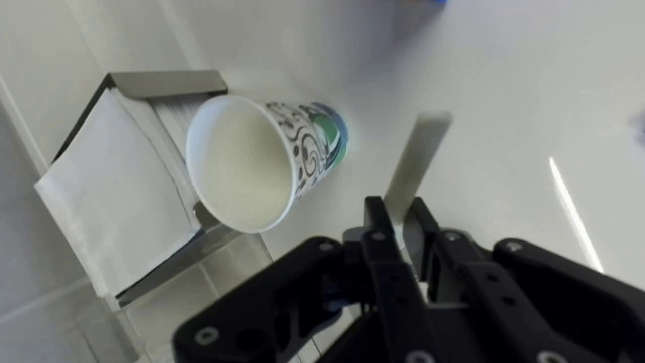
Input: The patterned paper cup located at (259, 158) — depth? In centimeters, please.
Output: Roughly 24.6 cm from the viewpoint.
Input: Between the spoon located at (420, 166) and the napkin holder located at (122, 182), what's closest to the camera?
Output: The spoon is in front.
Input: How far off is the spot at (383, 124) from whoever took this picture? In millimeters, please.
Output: Around 303 mm.
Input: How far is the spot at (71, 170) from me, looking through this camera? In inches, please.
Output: The spot at (71, 170) sits about 12.5 in away.
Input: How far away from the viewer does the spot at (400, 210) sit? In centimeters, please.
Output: About 16.3 cm.
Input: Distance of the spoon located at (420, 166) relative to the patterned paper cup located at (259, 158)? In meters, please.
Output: That's roughly 0.126 m.
